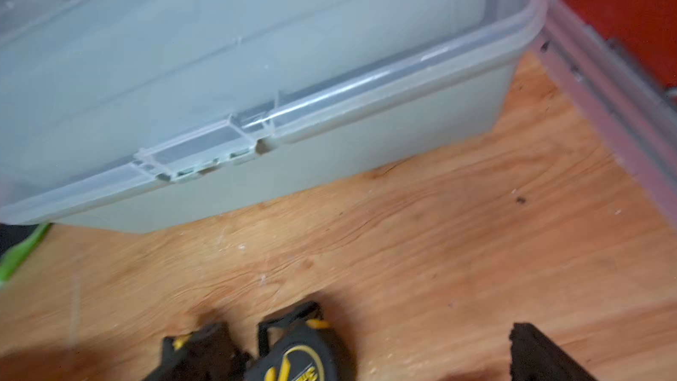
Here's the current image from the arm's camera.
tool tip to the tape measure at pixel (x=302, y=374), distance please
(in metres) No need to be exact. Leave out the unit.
0.13

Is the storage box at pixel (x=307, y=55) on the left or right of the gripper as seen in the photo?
left

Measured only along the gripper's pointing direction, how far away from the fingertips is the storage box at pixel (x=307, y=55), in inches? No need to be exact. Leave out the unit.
5

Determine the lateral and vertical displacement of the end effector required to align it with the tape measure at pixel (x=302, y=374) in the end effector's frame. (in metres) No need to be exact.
left by 0.05, down by 0.11

